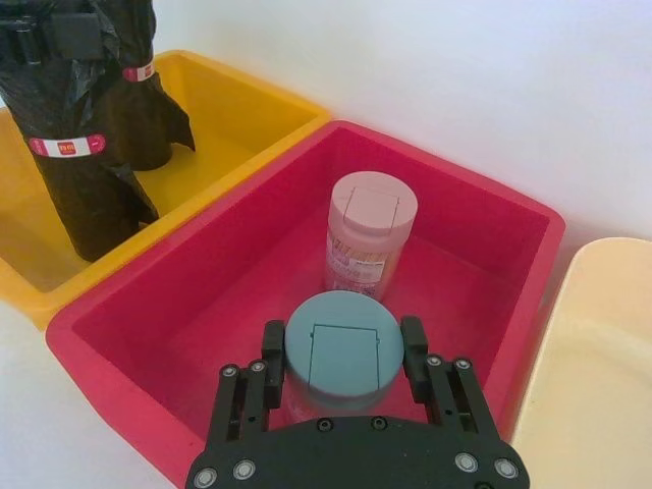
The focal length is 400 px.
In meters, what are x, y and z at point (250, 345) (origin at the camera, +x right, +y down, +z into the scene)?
(-0.047, 0.062, 0.244)

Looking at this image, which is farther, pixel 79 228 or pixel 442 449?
pixel 79 228

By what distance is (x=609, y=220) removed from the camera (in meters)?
0.253

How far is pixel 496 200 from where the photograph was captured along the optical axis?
0.861 ft

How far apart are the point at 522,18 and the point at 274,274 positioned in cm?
21.5

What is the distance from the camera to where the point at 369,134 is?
0.293 meters

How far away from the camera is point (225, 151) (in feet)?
1.196

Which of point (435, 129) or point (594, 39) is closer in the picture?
point (594, 39)

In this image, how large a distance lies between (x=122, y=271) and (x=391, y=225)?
13.6cm

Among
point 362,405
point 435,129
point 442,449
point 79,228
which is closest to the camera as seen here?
point 442,449

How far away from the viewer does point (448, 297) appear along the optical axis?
0.279 metres

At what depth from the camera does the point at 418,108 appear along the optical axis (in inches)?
11.20

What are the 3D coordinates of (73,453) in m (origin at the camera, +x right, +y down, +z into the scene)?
(-0.129, 0.107, 0.202)

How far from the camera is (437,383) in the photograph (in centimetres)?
13.6

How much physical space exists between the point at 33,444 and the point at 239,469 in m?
0.177

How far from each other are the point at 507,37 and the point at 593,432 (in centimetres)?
23.5

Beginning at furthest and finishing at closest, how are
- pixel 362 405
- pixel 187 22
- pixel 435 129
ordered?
pixel 187 22 → pixel 435 129 → pixel 362 405

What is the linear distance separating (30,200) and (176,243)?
177mm

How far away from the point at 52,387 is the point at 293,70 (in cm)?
27.5

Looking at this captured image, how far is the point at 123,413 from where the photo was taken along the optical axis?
14.9 centimetres

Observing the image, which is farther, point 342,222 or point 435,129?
point 435,129

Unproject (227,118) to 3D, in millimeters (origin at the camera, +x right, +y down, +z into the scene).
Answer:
(-90, -114, 361)

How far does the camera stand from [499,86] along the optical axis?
0.810 feet
